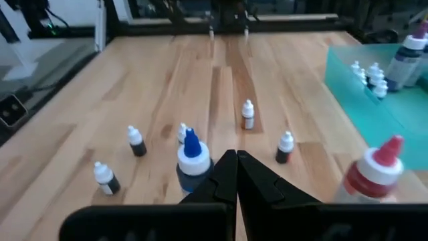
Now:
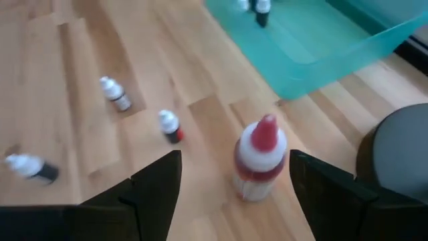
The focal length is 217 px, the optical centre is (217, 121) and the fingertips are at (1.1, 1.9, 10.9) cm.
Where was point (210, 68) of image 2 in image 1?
[320, 124]
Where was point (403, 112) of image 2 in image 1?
out of view
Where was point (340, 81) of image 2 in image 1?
out of view
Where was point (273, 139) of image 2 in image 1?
[396, 157]
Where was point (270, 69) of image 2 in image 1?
[379, 136]
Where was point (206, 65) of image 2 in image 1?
[317, 121]
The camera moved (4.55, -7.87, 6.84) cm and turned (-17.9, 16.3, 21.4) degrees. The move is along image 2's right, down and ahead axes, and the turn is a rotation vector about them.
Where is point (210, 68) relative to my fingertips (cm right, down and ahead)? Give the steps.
In image 1: (320, 124)
Lens distortion: small
Corrected for the turn = (320, 124) rotated by (17.9, -16.3, -21.4) degrees = (239, 31)
Disparity in y = 31 - 68 = -37 px
Pixels from centre = 31 - 121 = -90 px
Depth = (focal length × move down - pixels from centre × move ahead) / disparity = (217 × (-7.87) - (-90) × 6.84) / (-37) = (-1707.79 - (-615.6)) / (-37) = -1092.19 / (-37) = 29.5 cm
Right of the camera = (x - centre x) × depth / focal length = (210 - 217) × 29.5 / 217 = -1.0 cm
Down from the camera = (y - centre y) × depth / focal length = (68 - 121) × 29.5 / 217 = -7.2 cm
Offset = (right, down, depth) - fingertips = (-1.0, -7.2, 29.5) - (1.1, 1.9, 10.9) = (-2.1, -9.1, 18.6) cm
Between the fingers? no
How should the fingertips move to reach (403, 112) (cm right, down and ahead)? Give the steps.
In image 1: out of view, so can't triangulate
Depth ≈ 21.3 cm
Right of the camera ≈ 18.5 cm
Down from the camera ≈ -1.0 cm
Offset = (right, down, depth) - fingertips = (18.5, -1.0, 21.3) - (1.1, 1.9, 10.9) = (17.4, -2.9, 10.4) cm
Between the fingers? no
